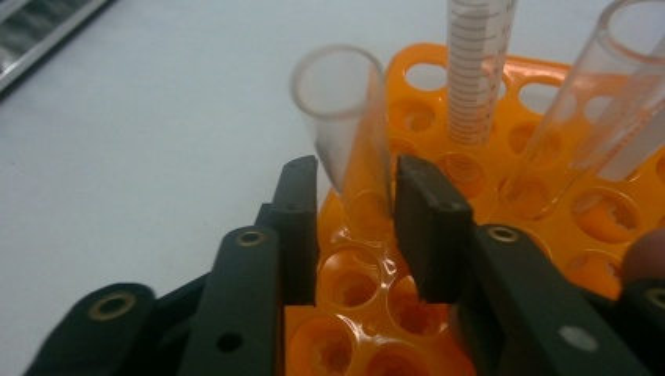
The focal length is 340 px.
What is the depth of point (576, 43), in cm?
20.3
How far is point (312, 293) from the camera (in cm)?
7.8
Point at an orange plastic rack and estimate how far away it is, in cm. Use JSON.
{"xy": [372, 332], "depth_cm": 9.5}
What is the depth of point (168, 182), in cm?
19.1
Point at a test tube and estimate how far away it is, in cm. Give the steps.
Location: (610, 97)
Edges: (559, 90), (633, 134)
Apparent span = √((633 − 559)² + (134 − 90)²) = 86 px
True span ≈ 1.6 cm
Distance from the camera = focal length × true span ÷ apparent span = 340 × 1.6 ÷ 86 = 6.3 cm
